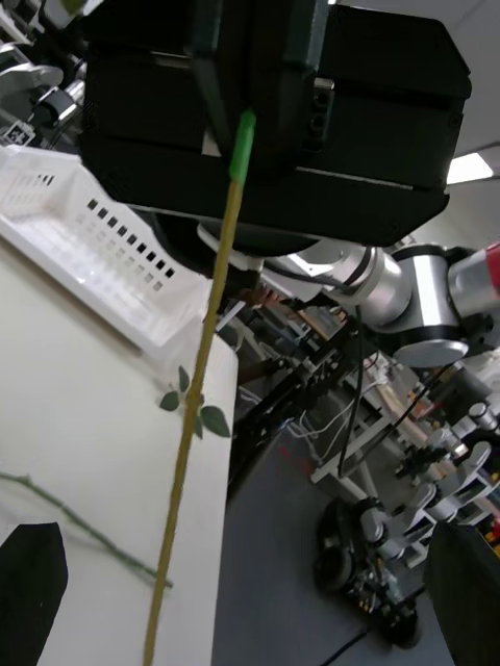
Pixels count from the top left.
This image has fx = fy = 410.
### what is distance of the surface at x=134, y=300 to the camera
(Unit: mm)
As far as I can tell, the surface at x=134, y=300 is 773 millimetres from the camera.

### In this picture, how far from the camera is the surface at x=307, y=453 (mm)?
The z-distance from the camera to the surface at x=307, y=453 is 3086 millimetres.

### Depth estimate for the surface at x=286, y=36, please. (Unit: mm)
The surface at x=286, y=36 is at a depth of 72 millimetres.

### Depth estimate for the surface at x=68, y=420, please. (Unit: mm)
From where the picture was taken, the surface at x=68, y=420 is about 433 millimetres away.

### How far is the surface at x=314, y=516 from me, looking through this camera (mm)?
From the viewpoint of this photo, the surface at x=314, y=516 is 2425 millimetres away.

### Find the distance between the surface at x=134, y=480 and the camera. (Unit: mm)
From the lens, the surface at x=134, y=480 is about 443 millimetres away.

